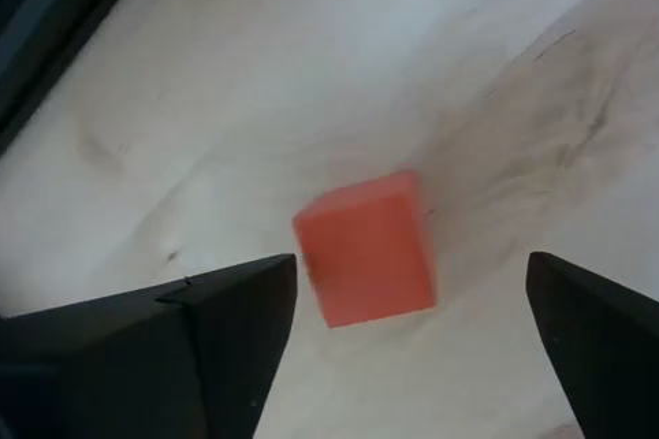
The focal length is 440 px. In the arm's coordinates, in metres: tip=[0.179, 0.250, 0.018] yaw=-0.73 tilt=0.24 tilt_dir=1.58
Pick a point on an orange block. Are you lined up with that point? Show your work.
Orange block: pixel (360, 231)
Where the gripper would land: (413, 274)
Gap right in the image ≈ -0.013 m
Gap up in the image ≈ 0.011 m
Image right, in the arm's axes = (cos(yaw), sin(yaw)) = (cos(-0.73), sin(-0.73)) = (0.745, -0.667)
Image up, in the arm's axes = (-sin(yaw), cos(yaw)) = (0.667, 0.745)
Move = gap right * image right + gap up * image up = -0.013 * (0.745, -0.667) + 0.011 * (0.667, 0.745) = (-0.002, 0.017) m
New position = tip + move = (0.179, 0.250) + (-0.002, 0.017) = (0.177, 0.267) m
Length of the move = sqrt((-0.002)^2 + 0.017^2) = 0.017 m
Lined up (within 0.02 m)? 0.017 < 0.02, so yes
